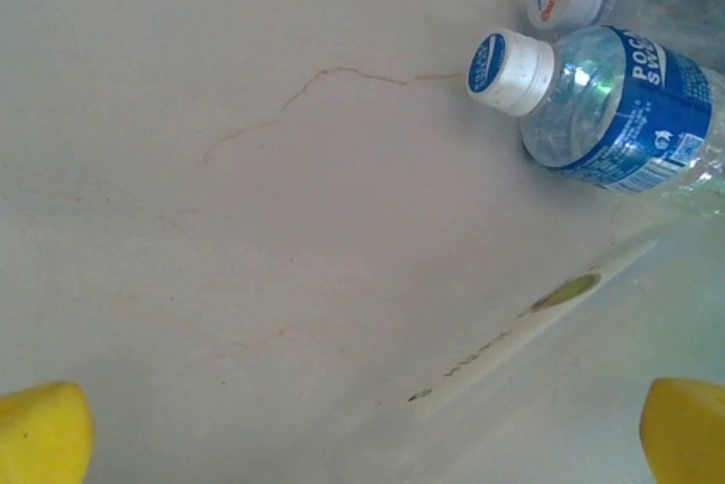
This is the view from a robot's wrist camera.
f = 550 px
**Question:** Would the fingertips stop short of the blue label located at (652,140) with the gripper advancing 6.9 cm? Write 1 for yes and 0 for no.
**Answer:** 1

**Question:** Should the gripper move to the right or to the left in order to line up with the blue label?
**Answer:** Right

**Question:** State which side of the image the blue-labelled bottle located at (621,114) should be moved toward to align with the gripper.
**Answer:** Left

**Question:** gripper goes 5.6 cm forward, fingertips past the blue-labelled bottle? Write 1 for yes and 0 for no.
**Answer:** 0

